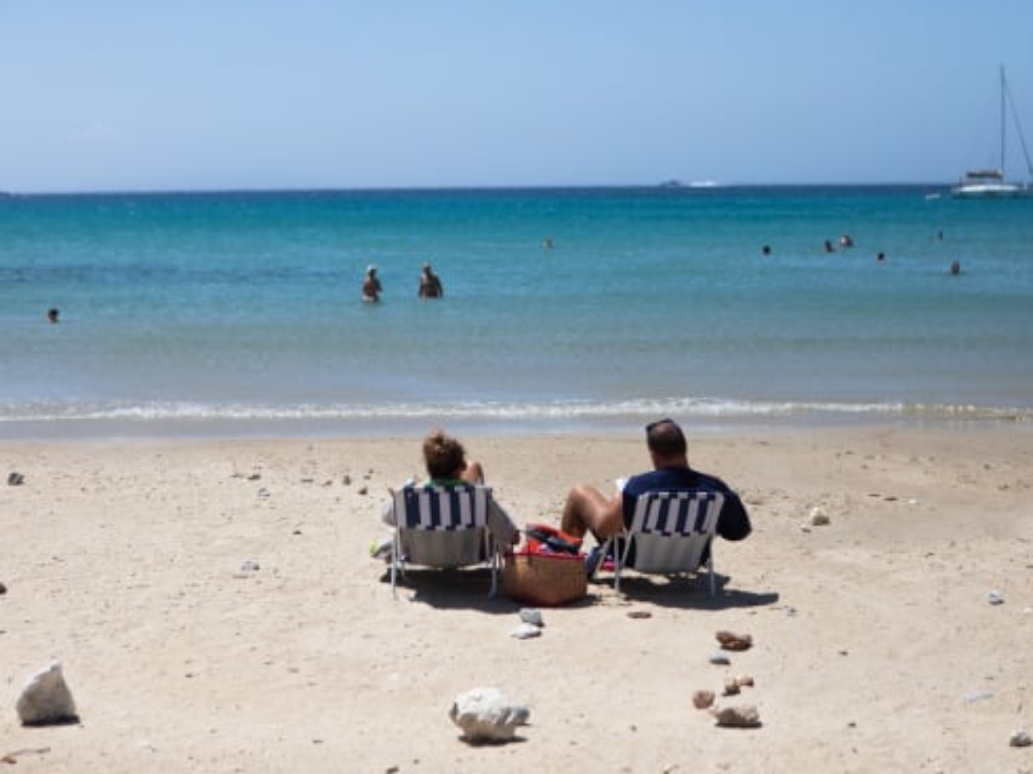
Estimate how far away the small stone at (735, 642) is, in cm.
691.4
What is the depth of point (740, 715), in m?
5.754
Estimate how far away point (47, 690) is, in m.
5.676
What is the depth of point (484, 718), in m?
5.570
